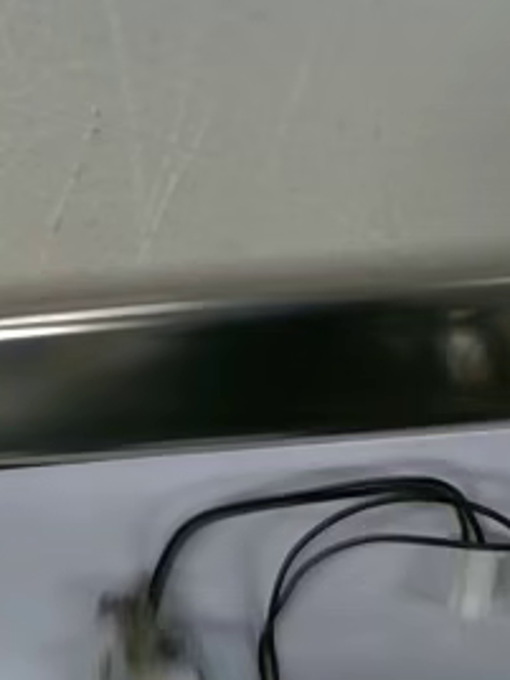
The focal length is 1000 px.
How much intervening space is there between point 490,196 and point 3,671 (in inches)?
3.07

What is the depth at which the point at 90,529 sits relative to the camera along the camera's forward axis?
0.367 feet

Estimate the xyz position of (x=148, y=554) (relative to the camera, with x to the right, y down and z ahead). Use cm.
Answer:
(-1.2, 2.5, 11.3)

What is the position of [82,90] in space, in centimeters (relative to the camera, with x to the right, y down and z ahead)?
(-1.7, -2.5, 10.1)

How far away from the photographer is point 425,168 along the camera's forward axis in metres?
0.10

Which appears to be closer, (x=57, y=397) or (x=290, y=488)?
(x=57, y=397)

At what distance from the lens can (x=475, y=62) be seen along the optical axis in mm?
101

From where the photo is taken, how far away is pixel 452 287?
3.01 inches

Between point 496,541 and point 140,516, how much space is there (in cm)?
4.0

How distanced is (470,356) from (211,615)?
0.174 feet

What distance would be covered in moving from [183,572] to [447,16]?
0.07 meters

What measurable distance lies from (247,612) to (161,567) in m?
0.01

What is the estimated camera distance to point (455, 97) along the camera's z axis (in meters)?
0.10

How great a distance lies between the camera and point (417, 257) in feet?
0.35

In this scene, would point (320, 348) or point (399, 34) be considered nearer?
point (320, 348)

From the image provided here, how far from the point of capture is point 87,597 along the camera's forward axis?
0.375 feet

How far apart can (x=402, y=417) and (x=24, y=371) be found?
0.03 meters

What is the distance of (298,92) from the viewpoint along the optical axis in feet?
0.33

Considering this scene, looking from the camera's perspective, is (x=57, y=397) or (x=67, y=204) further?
(x=67, y=204)

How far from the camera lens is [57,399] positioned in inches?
3.08

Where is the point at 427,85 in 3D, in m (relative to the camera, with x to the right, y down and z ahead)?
(0.017, -0.025, 0.101)
